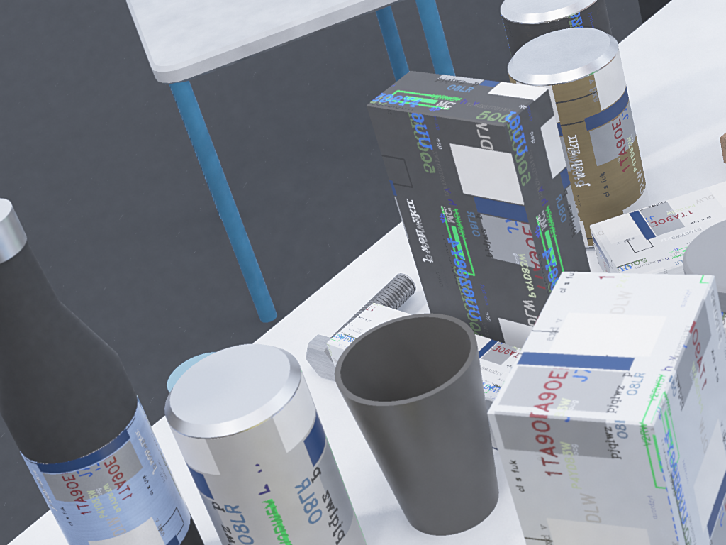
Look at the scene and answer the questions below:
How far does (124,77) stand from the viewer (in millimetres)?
3360

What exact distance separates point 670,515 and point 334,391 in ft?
1.14

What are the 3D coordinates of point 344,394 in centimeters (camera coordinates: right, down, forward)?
(-0.9, 5.7, 69.5)

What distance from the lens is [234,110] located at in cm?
304.7

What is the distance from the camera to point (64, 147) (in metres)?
3.13

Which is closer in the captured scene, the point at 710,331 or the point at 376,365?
the point at 710,331

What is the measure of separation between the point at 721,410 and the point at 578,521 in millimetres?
79

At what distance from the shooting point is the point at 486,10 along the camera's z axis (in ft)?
10.22

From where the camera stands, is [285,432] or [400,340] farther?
[400,340]

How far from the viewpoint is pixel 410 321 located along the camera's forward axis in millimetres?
733

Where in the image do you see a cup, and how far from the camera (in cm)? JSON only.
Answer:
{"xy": [428, 428], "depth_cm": 68.7}

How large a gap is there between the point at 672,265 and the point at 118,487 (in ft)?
1.09

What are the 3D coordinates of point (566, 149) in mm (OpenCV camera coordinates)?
(120, -72, 868)

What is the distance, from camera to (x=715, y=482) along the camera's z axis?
58.6 centimetres

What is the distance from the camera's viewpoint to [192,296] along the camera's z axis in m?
2.47

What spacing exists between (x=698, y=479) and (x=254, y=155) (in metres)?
2.33

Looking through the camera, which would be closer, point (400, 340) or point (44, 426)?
point (44, 426)

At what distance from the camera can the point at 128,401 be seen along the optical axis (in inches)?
27.01
